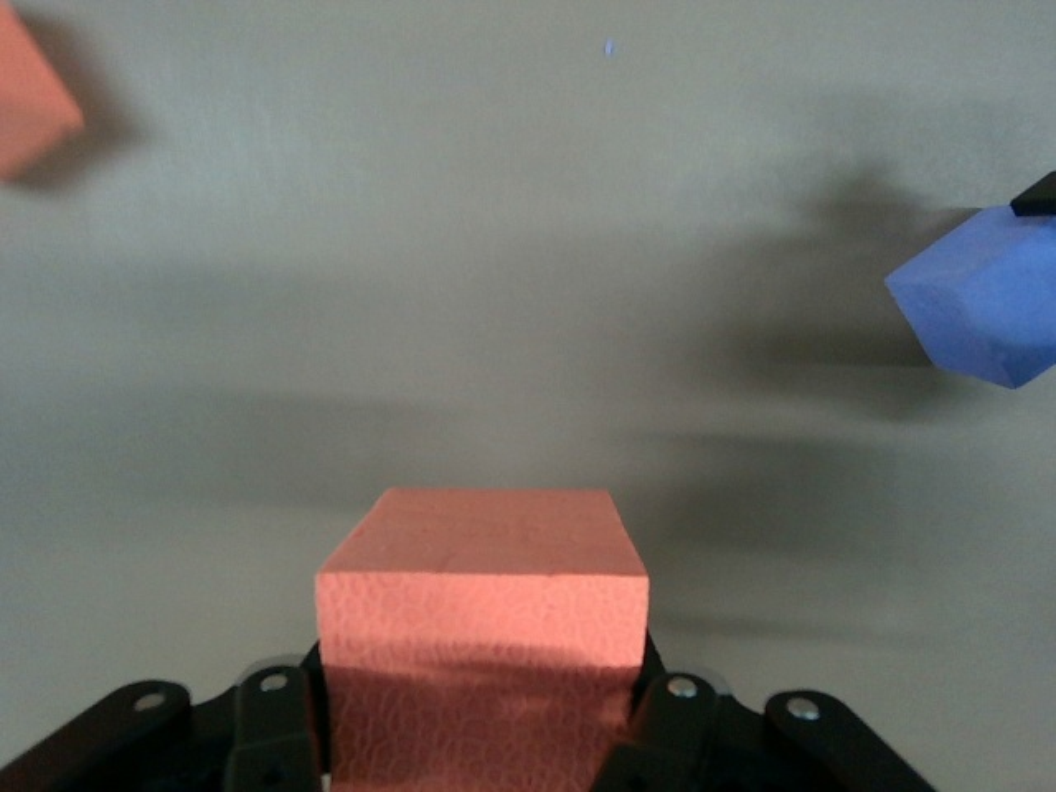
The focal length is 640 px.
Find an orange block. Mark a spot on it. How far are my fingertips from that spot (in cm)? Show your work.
Where the fingertips would meet: at (493, 644), depth ≈ 16.4 cm
Orange block: at (482, 611), depth ≈ 11.4 cm
Ahead = object depth − fingertip depth = 11.4 − 16.4 = -5.0 cm
Right of the fingertips ≈ 0.1 cm
Down from the fingertips ≈ -2.5 cm
Straight-line distance = √(ahead² + right² + down²) = √((-5.0)² + 0.1² + (-2.5)²) = 5.6 cm
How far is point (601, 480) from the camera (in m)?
0.360
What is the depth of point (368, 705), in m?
0.117
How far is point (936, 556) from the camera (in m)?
0.370
